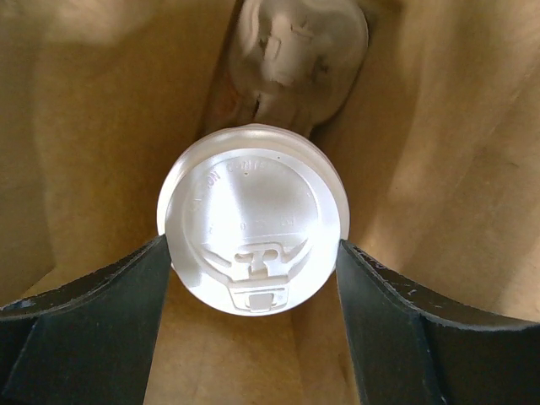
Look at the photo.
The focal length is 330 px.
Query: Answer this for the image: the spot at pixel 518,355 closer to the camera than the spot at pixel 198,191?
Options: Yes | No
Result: Yes
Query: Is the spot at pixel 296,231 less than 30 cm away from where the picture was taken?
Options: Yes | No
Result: Yes
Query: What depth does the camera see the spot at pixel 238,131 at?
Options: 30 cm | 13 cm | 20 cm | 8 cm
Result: 13 cm
